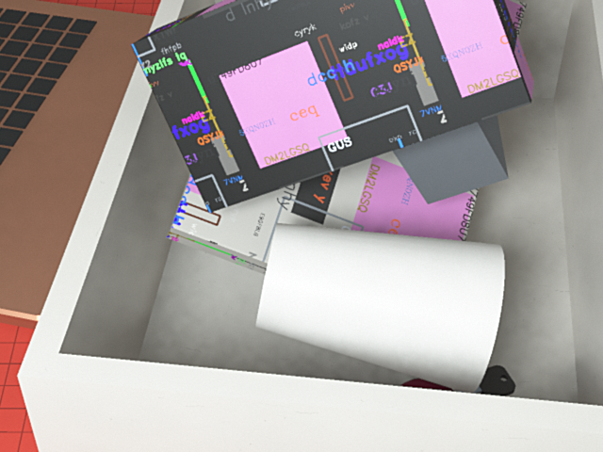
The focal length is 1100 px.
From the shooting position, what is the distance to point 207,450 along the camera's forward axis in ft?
1.495

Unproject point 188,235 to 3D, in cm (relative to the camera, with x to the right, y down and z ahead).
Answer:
(-5.9, 0.5, 56.8)

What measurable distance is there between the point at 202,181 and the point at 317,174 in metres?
0.058

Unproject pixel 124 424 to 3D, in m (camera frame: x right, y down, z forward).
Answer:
(-0.073, 0.082, 0.450)

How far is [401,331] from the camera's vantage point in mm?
501

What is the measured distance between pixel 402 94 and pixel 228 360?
0.596ft

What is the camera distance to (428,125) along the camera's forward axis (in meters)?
0.504

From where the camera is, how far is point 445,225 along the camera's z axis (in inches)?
23.77

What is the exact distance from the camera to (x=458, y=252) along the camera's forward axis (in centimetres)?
51.2

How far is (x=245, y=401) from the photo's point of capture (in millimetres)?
429

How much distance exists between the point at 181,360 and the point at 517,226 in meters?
0.222

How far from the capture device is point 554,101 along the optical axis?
29.72 inches

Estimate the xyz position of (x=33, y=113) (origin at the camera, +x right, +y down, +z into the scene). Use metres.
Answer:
(-0.180, -0.076, 0.731)

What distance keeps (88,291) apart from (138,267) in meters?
0.093

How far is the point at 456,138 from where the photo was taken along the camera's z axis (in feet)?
1.778

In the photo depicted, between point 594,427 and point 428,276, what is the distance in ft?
0.370

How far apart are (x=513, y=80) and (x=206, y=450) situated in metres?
0.209

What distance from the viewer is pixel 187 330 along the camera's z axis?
60.6cm
